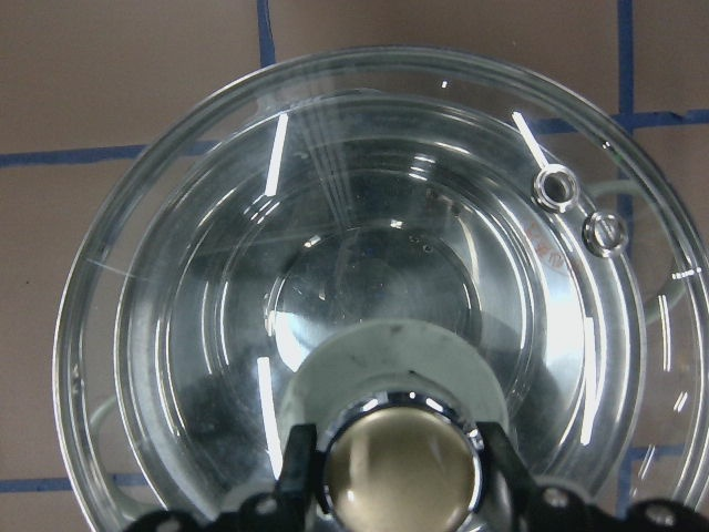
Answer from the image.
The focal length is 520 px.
Let me know the depth of pixel column 605, row 387. Measure in millimetres. Leave out the unit. 213
How far does pixel column 49, row 36 lie from the point of view of this shot (millimetres)? Leave out the unit. 348
Check whether the distance from the camera to pixel column 428, row 451 is below 56 mm. no
Can you tell how far pixel column 346, row 71 is from the camera (millimetres)? Leave out the unit. 181
How far is pixel column 568, row 460 from me, looking through this camera (millimetres)? Leave out the unit. 223
Which is closer: pixel column 298, row 180, pixel column 345, row 513? pixel column 345, row 513
how far is pixel column 49, row 36 from pixel column 428, row 451 in real life
Measure in millimetres. Leave out the unit. 374
